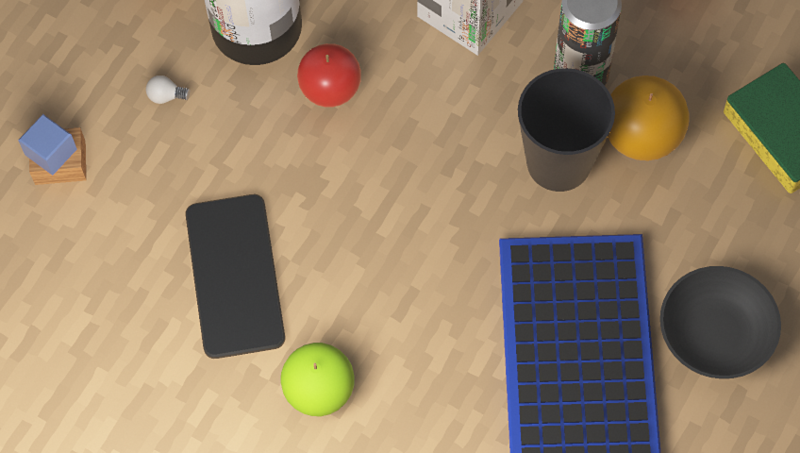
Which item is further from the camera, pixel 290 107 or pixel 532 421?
pixel 290 107

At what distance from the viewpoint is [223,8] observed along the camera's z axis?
1.72m

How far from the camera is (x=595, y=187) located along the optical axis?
68.96 inches

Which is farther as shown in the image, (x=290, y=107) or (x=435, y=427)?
(x=290, y=107)

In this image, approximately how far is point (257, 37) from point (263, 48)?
24 mm

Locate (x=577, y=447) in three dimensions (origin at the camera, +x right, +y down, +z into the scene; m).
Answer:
(0.154, 0.191, 1.634)

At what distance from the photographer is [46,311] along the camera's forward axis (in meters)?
1.71

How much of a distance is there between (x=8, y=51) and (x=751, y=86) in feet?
2.32

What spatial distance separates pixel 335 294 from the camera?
1713mm

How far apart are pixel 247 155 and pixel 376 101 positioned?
13.3cm

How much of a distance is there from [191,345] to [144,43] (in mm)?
314

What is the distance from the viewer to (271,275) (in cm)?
171.2

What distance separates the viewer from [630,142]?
171.3 cm

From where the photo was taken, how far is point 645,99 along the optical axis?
5.598 feet

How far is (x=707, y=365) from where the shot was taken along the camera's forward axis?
1672 millimetres

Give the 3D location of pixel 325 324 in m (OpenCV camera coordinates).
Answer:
(-0.067, 0.088, 1.701)
